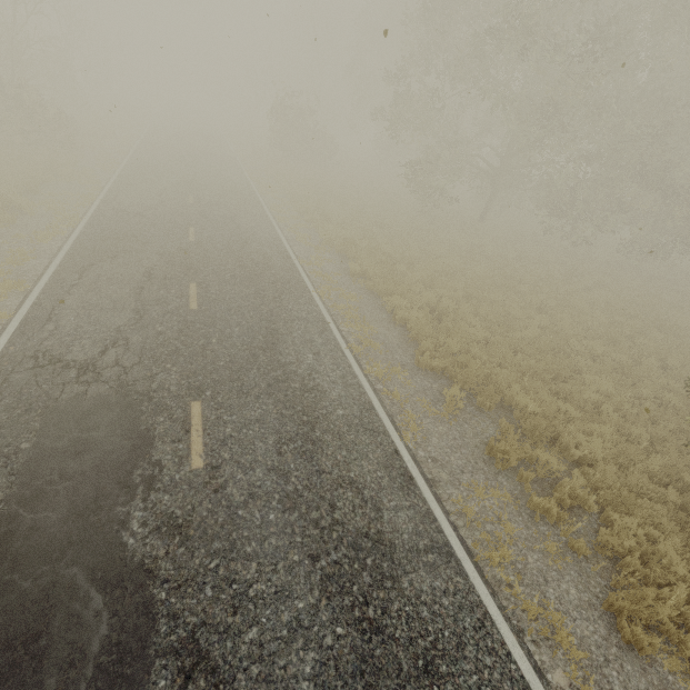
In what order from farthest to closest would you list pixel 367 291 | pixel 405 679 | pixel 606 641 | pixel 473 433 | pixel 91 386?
pixel 367 291, pixel 473 433, pixel 91 386, pixel 606 641, pixel 405 679

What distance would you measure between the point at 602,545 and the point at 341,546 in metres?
4.42

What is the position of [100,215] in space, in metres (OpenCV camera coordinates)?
(-9.48, -5.05, 13.81)

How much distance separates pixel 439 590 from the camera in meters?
4.85

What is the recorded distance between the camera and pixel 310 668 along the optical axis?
12.8ft

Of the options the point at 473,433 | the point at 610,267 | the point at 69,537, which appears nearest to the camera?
the point at 69,537

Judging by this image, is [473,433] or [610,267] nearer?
[473,433]

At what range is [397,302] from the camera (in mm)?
11384

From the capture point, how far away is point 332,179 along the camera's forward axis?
27.6 metres

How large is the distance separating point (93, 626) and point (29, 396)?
427cm

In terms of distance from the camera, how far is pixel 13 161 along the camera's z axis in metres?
17.1

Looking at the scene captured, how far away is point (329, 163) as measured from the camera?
33.4 m

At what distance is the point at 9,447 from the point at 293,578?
475cm

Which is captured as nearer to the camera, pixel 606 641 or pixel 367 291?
pixel 606 641

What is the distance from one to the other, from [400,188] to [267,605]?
3116 centimetres

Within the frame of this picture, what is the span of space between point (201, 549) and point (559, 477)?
6.72m

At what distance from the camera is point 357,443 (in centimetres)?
668

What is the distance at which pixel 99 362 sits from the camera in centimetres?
717

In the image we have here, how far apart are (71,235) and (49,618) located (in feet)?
39.8
